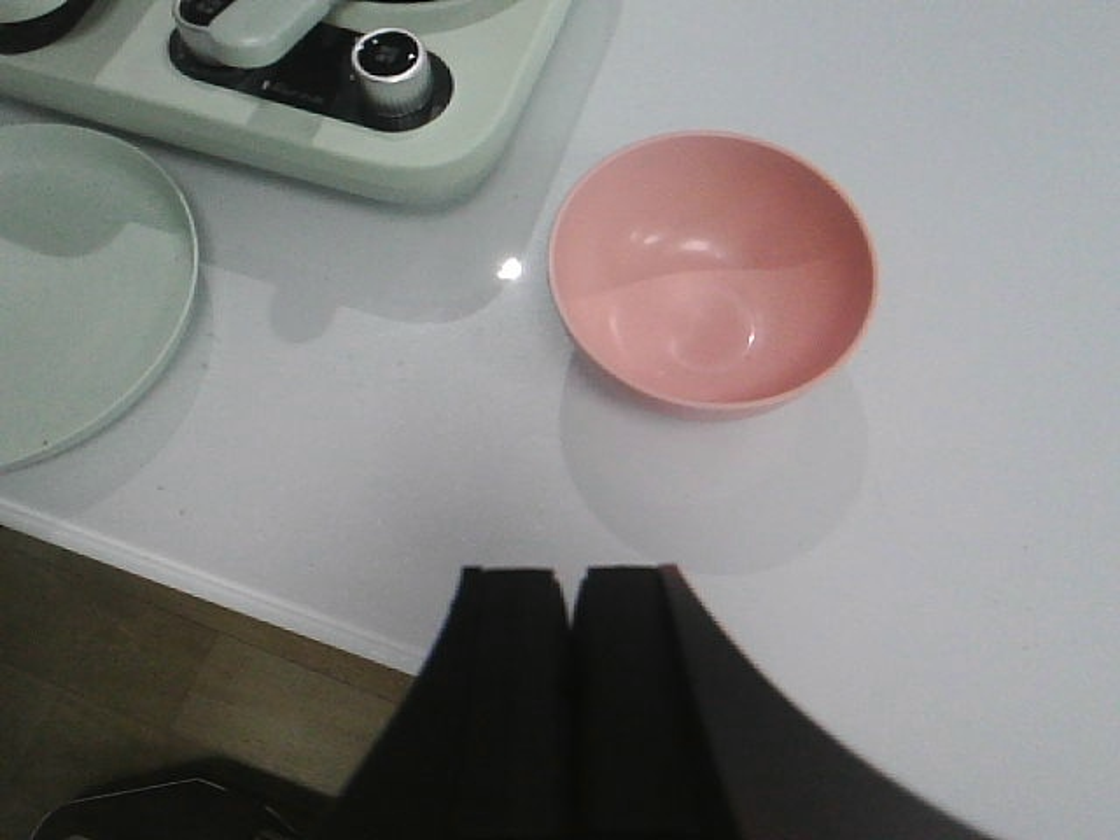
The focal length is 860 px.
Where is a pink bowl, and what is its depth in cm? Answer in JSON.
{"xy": [713, 263], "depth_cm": 40.1}
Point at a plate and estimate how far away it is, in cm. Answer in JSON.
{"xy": [98, 240], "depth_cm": 41.5}
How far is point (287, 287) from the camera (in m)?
0.412
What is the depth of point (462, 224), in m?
0.429
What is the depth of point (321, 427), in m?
0.384
